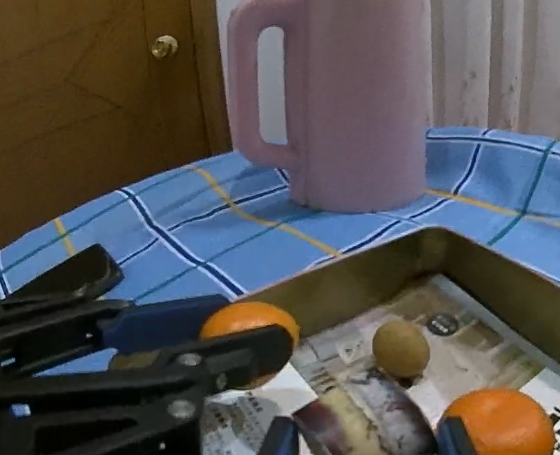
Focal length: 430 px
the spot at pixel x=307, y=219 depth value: 38.3 centimetres.
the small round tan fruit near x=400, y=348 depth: 18.8 centimetres.
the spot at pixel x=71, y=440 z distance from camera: 7.7 centimetres.
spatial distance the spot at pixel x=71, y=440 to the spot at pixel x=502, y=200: 38.6 centimetres.
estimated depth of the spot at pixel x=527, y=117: 106.3 centimetres.
